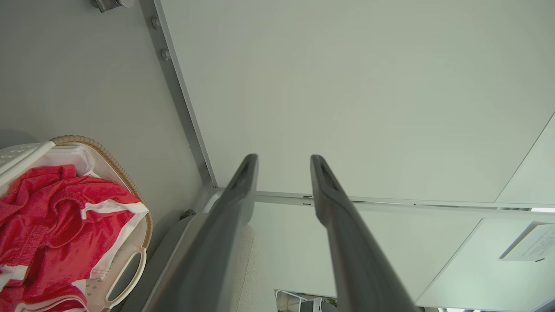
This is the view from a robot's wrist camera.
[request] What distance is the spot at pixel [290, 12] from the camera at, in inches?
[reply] 22.9 inches, roughly.
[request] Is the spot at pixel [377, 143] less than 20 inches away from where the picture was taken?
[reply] Nope.
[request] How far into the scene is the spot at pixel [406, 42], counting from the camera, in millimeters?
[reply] Roughly 574 millimeters from the viewpoint.
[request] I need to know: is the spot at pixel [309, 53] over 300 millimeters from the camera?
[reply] Yep.
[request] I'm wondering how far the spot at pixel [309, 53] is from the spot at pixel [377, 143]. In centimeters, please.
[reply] approx 40.4 centimeters
